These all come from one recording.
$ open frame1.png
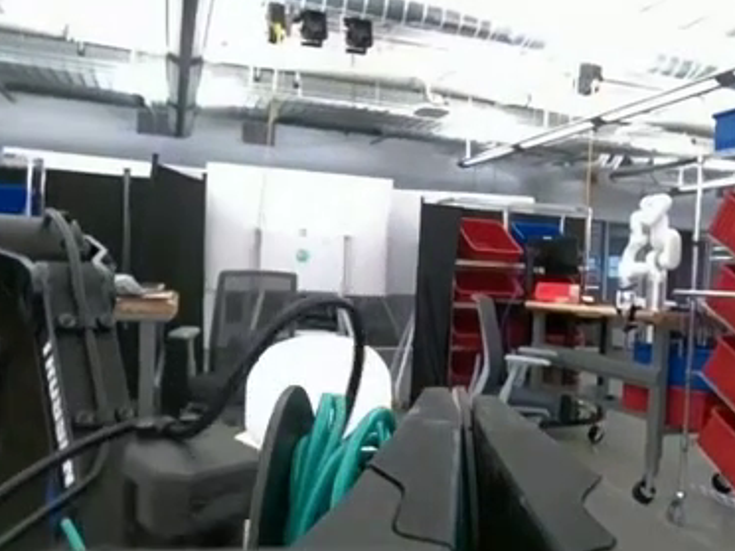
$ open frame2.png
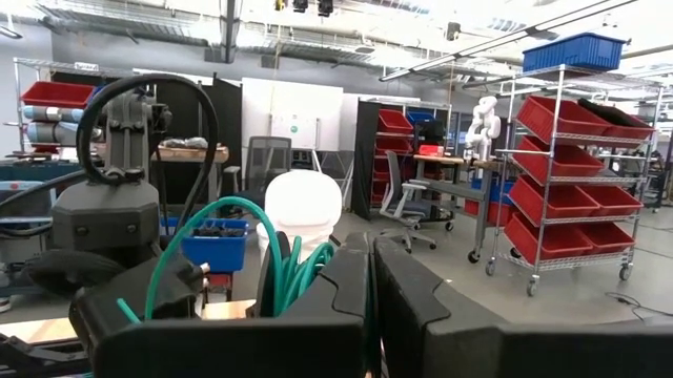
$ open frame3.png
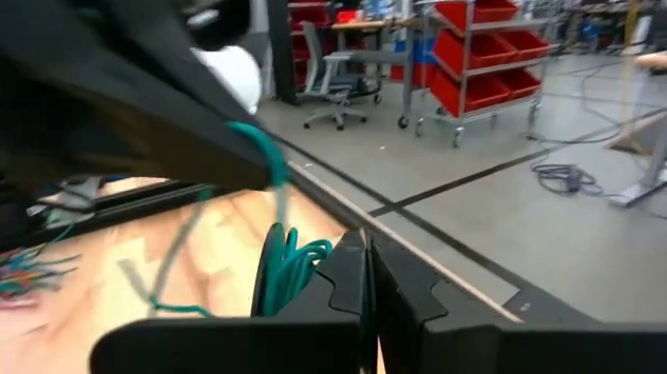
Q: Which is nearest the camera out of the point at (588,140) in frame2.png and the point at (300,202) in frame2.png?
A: the point at (300,202) in frame2.png
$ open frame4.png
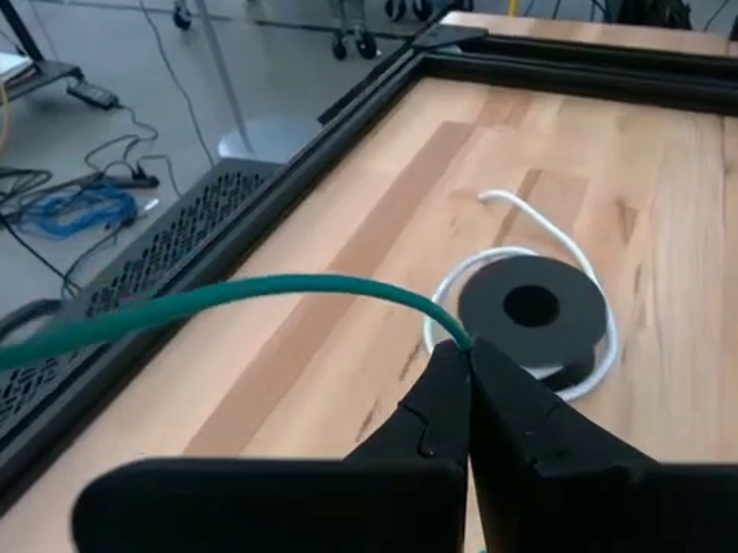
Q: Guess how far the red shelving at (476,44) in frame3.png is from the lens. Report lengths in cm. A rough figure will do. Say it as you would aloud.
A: two hundred seventy-two centimetres
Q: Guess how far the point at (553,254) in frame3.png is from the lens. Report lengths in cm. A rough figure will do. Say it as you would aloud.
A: one hundred fifty-three centimetres
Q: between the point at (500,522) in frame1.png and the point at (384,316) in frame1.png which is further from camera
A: the point at (384,316) in frame1.png
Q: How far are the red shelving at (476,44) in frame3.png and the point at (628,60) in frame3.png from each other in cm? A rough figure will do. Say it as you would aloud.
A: four hundred twelve centimetres
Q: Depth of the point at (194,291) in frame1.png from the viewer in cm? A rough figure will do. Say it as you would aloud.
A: four hundred seven centimetres
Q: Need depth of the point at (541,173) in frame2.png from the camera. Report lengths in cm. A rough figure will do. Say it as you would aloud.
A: two hundred fifty-seven centimetres
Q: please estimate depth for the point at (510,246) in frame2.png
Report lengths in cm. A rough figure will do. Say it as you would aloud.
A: three hundred nineteen centimetres
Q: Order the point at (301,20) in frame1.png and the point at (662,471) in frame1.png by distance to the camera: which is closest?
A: the point at (662,471) in frame1.png
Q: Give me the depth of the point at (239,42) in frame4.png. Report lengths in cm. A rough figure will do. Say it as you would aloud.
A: two hundred seventy-two centimetres
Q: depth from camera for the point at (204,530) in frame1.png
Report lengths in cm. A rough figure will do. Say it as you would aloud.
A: twenty-nine centimetres
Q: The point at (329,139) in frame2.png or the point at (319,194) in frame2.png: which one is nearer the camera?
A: the point at (319,194) in frame2.png
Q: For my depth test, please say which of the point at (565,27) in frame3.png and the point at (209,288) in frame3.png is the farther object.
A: the point at (565,27) in frame3.png
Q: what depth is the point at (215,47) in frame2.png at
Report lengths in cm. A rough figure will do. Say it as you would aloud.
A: five hundred thirty-six centimetres
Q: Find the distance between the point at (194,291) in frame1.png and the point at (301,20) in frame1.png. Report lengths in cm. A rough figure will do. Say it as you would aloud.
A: two hundred seven centimetres
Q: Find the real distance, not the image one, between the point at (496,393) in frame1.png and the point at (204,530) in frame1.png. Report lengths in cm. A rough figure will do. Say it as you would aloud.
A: three hundred forty centimetres
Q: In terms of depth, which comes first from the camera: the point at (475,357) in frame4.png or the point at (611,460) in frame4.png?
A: the point at (611,460) in frame4.png
